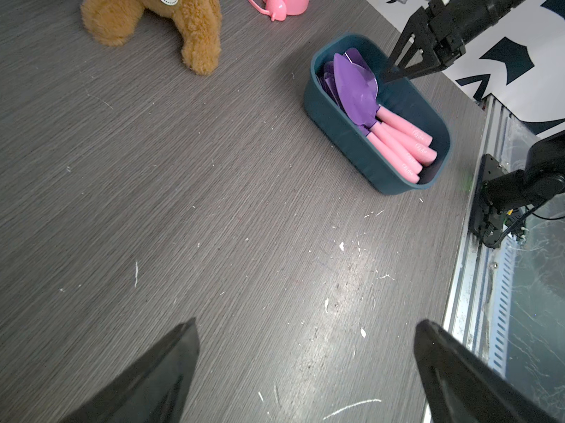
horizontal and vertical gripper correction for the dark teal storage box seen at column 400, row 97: Right by 175 mm, up by 55 mm.
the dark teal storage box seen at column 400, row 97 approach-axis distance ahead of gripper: 392 mm.
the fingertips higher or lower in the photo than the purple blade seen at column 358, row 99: Lower.
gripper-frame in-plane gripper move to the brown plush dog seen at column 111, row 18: Left by 225 mm, up by 145 mm.
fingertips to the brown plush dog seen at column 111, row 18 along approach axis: 279 mm.
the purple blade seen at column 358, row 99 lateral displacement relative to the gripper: Right by 90 mm.
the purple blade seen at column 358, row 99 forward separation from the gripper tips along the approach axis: 346 mm.
